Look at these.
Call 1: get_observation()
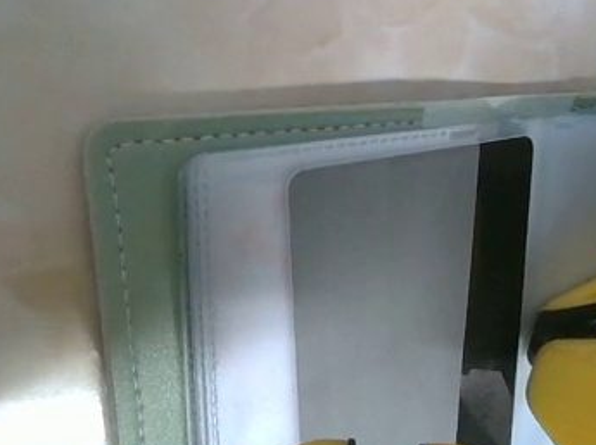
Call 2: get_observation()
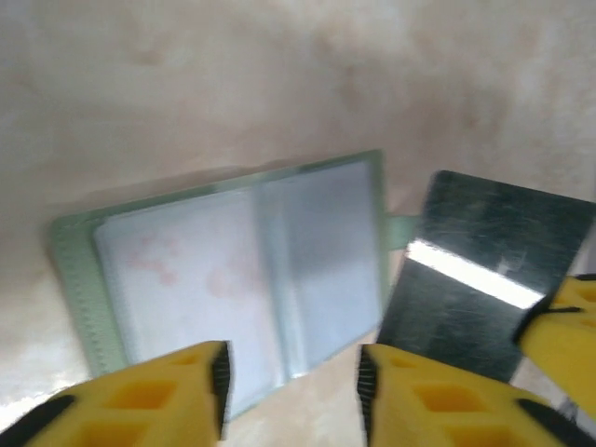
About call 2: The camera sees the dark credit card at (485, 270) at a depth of 11.8 cm.
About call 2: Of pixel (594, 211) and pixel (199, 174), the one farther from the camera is pixel (199, 174).
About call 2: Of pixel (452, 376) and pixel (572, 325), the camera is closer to pixel (452, 376).
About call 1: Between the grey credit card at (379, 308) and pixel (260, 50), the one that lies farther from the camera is the grey credit card at (379, 308).
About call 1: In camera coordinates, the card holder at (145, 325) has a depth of 11.3 cm.
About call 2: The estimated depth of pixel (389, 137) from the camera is 21.1 cm.
